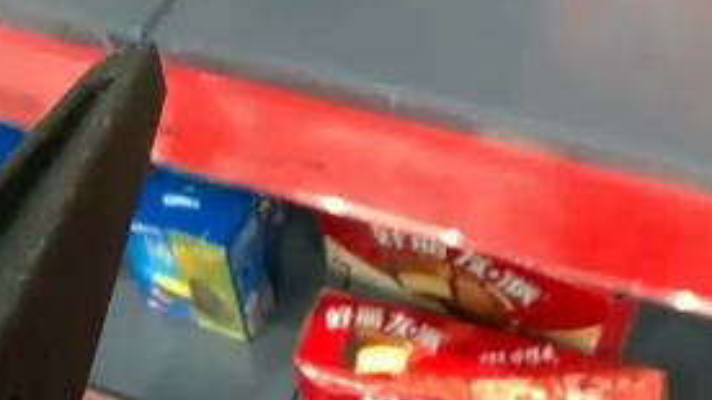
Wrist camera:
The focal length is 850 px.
Next: the spot at (32, 393) or the spot at (602, 174), which is closer to the camera? Answer: spot at (32, 393)
The spot at (635, 174) — depth? Use millimeters. Answer: 277
Give me the depth of the spot at (447, 210). Use millimeters. Answer: 300
Checking: how far is the spot at (248, 169) from my camera right now? Use millimeters. Answer: 321
